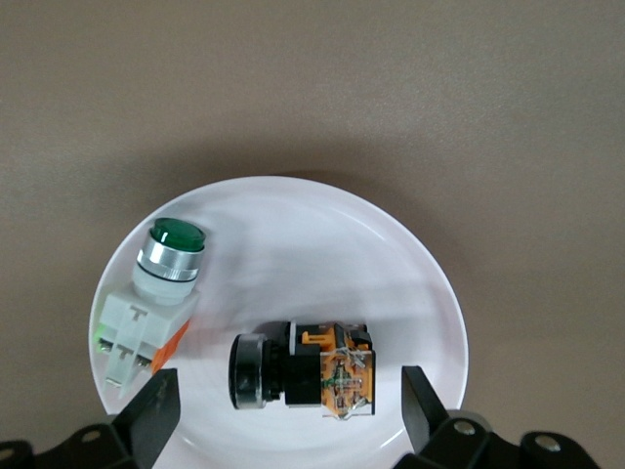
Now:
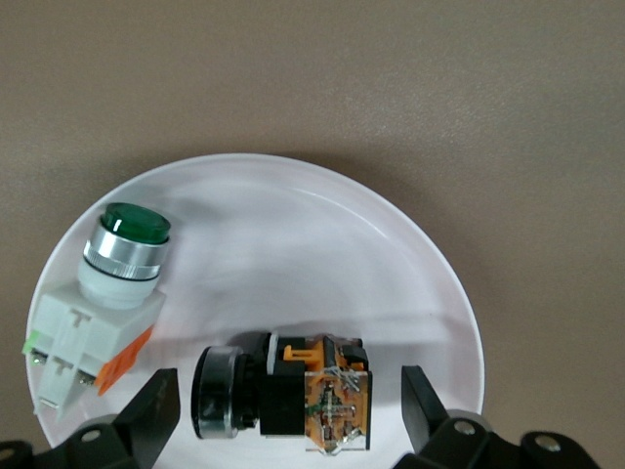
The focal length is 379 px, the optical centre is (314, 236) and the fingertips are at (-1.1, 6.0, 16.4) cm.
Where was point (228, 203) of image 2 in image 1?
[251, 215]
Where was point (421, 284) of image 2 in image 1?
[413, 277]
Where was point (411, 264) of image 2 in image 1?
[405, 260]
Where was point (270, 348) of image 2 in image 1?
[291, 334]
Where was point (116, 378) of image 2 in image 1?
[164, 362]
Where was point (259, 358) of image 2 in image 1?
[282, 342]
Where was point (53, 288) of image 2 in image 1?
[114, 290]
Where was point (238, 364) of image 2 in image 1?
[265, 348]
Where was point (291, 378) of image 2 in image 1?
[309, 357]
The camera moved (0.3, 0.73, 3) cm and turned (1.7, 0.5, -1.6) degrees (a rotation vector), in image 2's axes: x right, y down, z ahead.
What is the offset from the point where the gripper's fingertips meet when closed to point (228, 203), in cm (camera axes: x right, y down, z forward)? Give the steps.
Match in image 1: (251, 215)
Lens distortion: small
Without the rotation = (251, 215) rotated by (-1.7, -0.5, 1.6) degrees = (248, 224)
Disparity in y = 224 - 203 = 21 px
Pixels from centre = 224 - 236 = -12 px
Depth = (focal length × move down - pixels from centre × move ahead) / disparity = (379 × 0.73 - (-12) × 3) / 21 = (276.67 - (-36)) / 21 = 312.67 / 21 = 14.9 cm
Right of the camera = (x - centre x) × depth / focal length = (228 - 314) × 14.9 / 379 = -3.4 cm
Down from the camera = (y - centre y) × depth / focal length = (203 - 236) × 14.9 / 379 = -1.3 cm
Offset = (right, down, depth) - fingertips = (-3.4, -1.3, 14.9) - (-1.1, 6.0, 16.4) = (-2.3, -7.3, -1.5) cm
Between the fingers? no
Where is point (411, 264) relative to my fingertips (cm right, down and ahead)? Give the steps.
Match in image 1: (405, 260)
Lens distortion: small
Without the rotation = (405, 260) rotated by (-1.7, -0.5, 1.6) degrees = (401, 274)
Disparity in x = 401 - 411 = -10 px
Pixels from centre = 401 - 314 = 87 px
Depth = (focal length × move right - pixels from centre × move ahead) / disparity = (379 × 0.3 - 87 × 3) / (-10) = (113.7 - 261) / (-10) = -147.3 / (-10) = 14.7 cm
Right of the camera = (x - centre x) × depth / focal length = (411 - 314) × 14.7 / 379 = 3.8 cm
Down from the camera = (y - centre y) × depth / focal length = (264 - 236) × 14.7 / 379 = 1.1 cm
Offset = (right, down, depth) - fingertips = (3.8, 1.1, 14.7) - (-1.1, 6.0, 16.4) = (4.9, -4.9, -1.7) cm
Between the fingers? no
